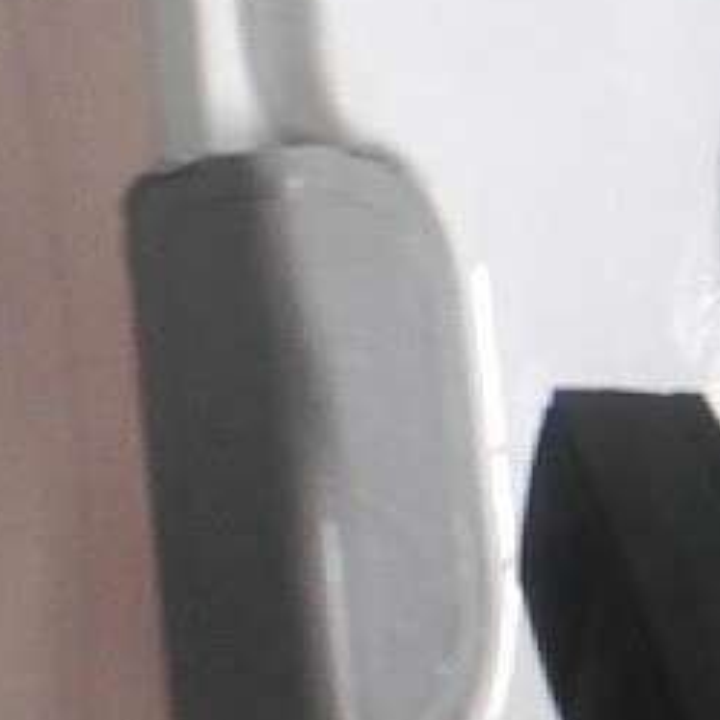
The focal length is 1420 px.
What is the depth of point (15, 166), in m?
0.207
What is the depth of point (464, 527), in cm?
16.8
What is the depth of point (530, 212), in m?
0.188
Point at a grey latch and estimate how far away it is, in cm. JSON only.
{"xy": [299, 322], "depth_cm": 15.4}
